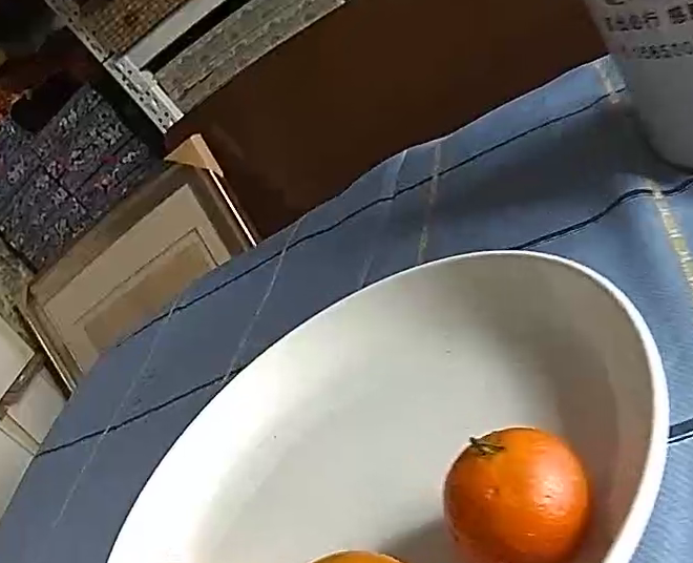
the point at (593, 347) or the point at (77, 122) in front	The point at (593, 347)
the point at (175, 101) depth	1.27 m
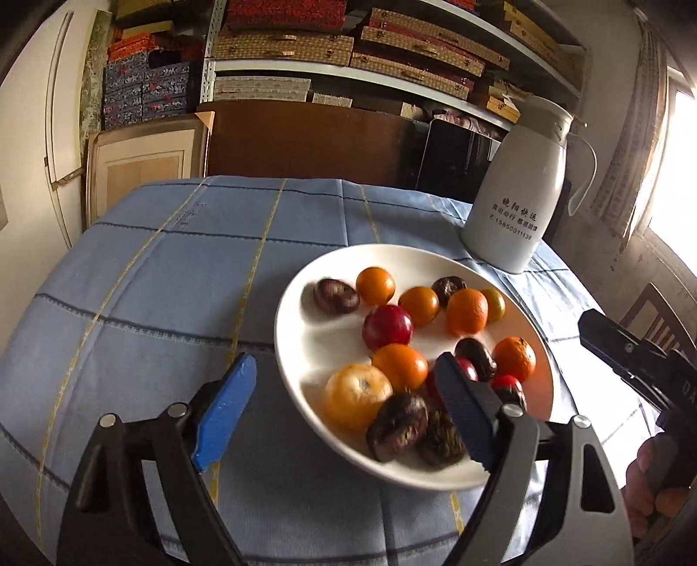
the point at (242, 385) or the point at (235, 154) in front	The point at (242, 385)
the point at (364, 212) depth	0.45 m
